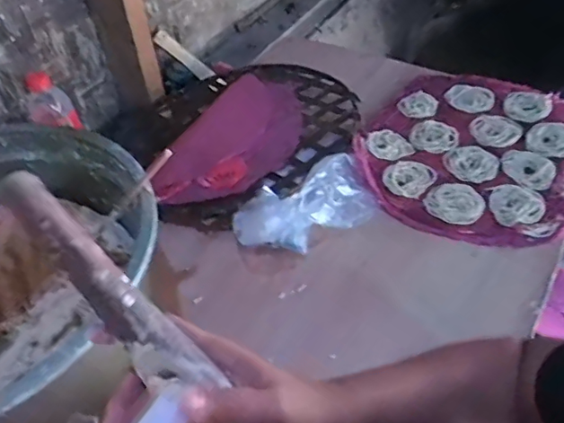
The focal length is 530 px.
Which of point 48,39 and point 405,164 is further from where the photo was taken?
point 48,39

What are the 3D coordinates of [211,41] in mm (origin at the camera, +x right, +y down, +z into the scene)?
(-167, -404, 1274)

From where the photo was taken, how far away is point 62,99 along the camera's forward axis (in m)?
0.856

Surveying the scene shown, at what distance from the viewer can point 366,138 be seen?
0.849 m

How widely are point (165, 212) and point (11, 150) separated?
0.714ft

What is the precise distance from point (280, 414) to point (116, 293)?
0.113 meters

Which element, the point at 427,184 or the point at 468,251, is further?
the point at 427,184

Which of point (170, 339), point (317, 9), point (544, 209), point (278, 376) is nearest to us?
point (170, 339)

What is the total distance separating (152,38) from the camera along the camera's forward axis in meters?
0.992

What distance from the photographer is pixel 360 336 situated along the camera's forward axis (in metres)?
0.640

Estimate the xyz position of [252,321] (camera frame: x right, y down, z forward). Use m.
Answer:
(-0.037, 0.141, 0.683)

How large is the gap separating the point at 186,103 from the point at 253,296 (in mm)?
510

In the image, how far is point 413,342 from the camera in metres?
0.633

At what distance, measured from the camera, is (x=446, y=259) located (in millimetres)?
687

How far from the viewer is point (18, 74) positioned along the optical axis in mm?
886

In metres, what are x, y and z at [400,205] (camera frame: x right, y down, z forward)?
(0.169, -0.009, 0.755)

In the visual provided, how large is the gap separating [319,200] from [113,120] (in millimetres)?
546

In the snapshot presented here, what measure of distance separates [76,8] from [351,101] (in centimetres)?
49.9

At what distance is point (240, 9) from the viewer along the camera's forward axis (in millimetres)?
1337

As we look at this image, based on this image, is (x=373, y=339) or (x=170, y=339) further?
(x=373, y=339)

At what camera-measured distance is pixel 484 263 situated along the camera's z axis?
684 millimetres

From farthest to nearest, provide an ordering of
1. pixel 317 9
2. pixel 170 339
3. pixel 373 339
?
pixel 317 9
pixel 373 339
pixel 170 339

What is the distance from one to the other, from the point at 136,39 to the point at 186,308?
50.9 centimetres
